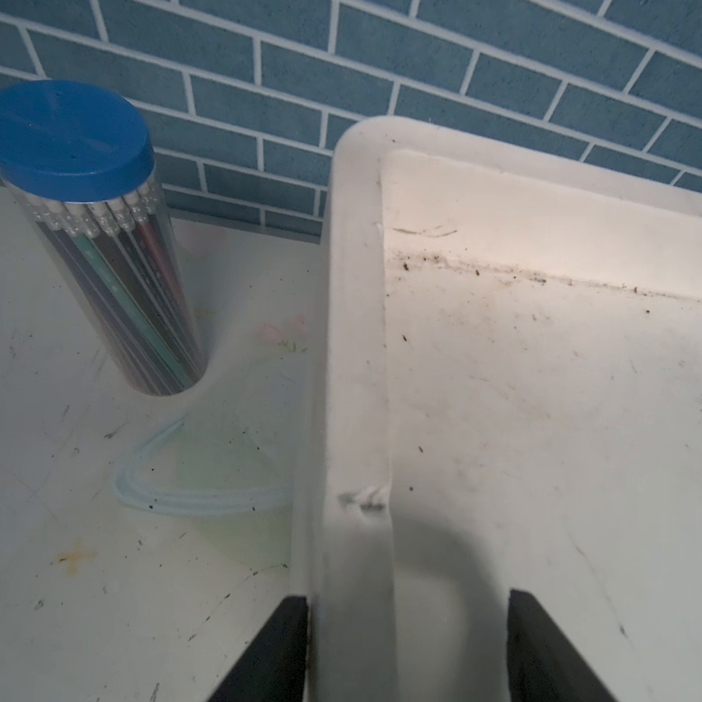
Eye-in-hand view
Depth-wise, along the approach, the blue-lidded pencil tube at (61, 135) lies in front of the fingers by 15.1 cm.
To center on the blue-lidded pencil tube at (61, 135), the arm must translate left.
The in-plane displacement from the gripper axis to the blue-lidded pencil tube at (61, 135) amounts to 16.2 cm left and 9.9 cm up.
